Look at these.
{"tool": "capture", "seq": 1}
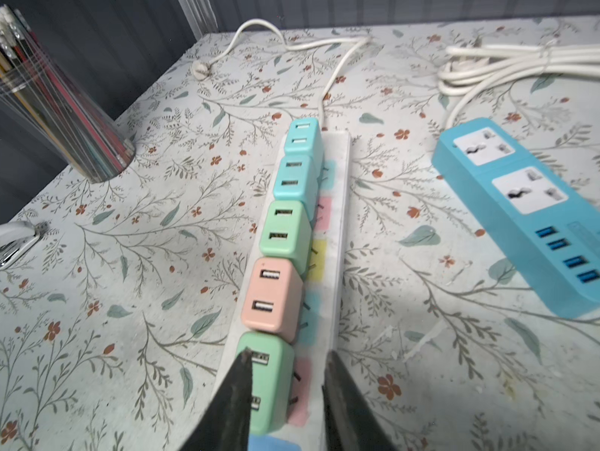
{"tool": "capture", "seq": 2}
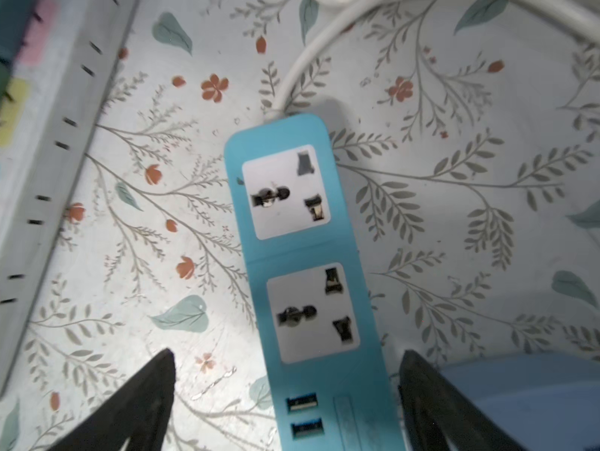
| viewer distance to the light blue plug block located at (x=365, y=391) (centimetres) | 11 |
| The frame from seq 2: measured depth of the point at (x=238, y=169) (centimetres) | 11 |
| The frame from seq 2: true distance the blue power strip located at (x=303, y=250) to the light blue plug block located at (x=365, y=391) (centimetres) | 6 |
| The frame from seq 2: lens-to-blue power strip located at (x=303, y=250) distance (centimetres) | 11 |
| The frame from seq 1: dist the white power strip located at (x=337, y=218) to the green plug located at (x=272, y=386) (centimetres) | 13 |
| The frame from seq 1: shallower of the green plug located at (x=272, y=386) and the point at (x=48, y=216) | green plug located at (x=272, y=386) |
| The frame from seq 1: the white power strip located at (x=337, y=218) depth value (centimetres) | 22 |
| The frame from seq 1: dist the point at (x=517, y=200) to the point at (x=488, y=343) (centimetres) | 10 |
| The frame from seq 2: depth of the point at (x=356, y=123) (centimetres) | 14 |
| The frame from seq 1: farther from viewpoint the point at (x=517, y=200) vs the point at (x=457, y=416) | point at (x=517, y=200) |
